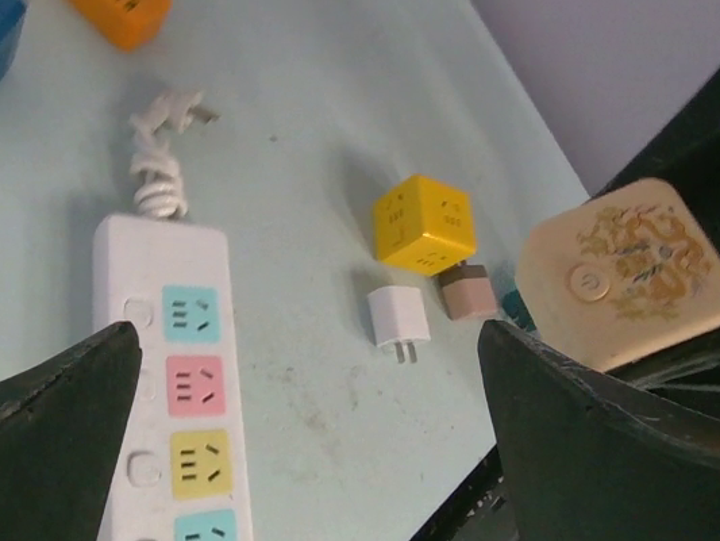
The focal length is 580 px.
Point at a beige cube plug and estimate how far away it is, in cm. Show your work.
Pixel: (626, 283)
Opposite edges: (532, 318), (708, 240)
Size in the image = √((708 - 532)² + (318 - 240)²) = 193 px
True size ≈ 6.5 cm
Depth = focal length × true size / size in the image = 580 × 6.5 / 193 = 19.5 cm
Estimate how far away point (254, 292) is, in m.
0.408
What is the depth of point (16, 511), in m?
0.086
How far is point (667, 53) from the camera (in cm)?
69.4
